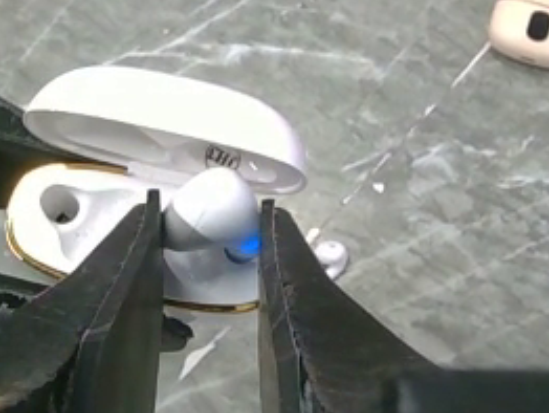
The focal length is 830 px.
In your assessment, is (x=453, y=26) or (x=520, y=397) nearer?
(x=520, y=397)

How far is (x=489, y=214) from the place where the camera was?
1.526 ft

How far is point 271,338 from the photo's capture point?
0.305ft

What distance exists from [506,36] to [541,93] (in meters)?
0.040

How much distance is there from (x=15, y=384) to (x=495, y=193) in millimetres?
422

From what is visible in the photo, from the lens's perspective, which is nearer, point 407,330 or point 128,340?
point 128,340

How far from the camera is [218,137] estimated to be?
0.472ft

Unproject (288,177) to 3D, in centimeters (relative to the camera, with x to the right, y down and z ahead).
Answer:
(0.2, -0.6, 15.1)

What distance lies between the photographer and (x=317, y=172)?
18.81 inches

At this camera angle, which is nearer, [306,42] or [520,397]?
[520,397]

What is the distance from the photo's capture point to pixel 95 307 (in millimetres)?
96

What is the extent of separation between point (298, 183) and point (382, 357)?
7.3cm

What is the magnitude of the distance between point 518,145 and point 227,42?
183 mm

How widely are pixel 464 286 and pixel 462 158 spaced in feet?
0.239

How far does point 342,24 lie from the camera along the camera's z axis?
502mm

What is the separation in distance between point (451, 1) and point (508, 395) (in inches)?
19.52

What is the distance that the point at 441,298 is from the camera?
17.92 inches

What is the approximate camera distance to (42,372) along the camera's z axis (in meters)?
0.077

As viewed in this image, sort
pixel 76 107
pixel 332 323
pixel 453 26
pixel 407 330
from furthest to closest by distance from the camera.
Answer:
pixel 453 26
pixel 407 330
pixel 76 107
pixel 332 323

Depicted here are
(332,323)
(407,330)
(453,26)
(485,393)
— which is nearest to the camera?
(485,393)

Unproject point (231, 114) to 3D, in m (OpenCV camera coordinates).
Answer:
(-0.008, -0.016, 0.145)

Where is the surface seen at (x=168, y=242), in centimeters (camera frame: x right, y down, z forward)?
(-1.9, 0.6, 14.8)

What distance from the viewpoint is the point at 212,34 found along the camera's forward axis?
50.6 centimetres
